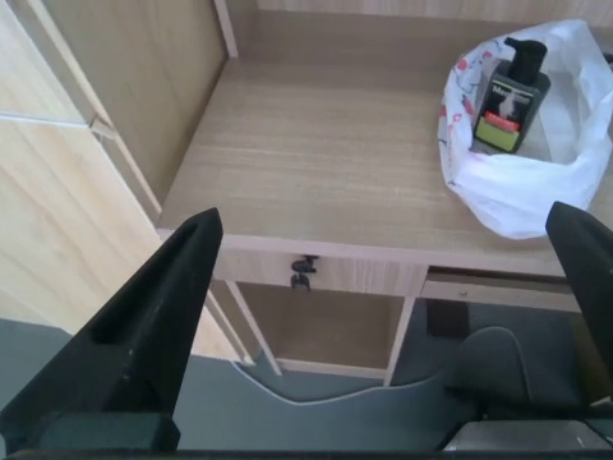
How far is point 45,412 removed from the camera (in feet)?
0.228

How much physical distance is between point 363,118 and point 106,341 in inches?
20.57

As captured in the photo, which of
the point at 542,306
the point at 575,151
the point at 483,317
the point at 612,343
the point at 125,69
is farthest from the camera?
the point at 483,317

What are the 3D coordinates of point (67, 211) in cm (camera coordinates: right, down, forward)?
(-30.5, -2.3, 56.4)

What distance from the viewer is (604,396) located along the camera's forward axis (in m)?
0.904

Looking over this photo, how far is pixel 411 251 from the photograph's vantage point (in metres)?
0.442

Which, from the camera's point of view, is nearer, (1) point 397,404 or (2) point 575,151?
(2) point 575,151

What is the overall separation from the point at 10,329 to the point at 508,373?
139.4 cm

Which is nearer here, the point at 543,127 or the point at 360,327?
the point at 543,127

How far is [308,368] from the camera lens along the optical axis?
1023mm

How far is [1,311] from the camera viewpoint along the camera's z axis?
3.534 feet

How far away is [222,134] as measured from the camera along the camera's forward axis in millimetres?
560

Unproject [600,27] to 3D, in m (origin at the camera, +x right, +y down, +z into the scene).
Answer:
(0.492, -0.339, 0.657)

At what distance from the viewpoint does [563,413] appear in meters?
0.961

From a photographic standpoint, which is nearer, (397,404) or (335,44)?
(335,44)

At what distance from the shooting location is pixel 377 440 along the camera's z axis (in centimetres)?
97.4

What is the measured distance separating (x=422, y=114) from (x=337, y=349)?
61.2cm

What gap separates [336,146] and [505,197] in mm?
221

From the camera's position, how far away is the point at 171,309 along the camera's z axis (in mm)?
95

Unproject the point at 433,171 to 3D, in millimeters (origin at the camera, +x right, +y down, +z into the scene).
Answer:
(157, -71, 502)

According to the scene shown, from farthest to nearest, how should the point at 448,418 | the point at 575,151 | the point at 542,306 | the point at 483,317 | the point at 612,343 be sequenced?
the point at 483,317 → the point at 448,418 → the point at 542,306 → the point at 575,151 → the point at 612,343

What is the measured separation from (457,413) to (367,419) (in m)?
0.222

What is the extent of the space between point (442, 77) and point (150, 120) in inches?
16.10
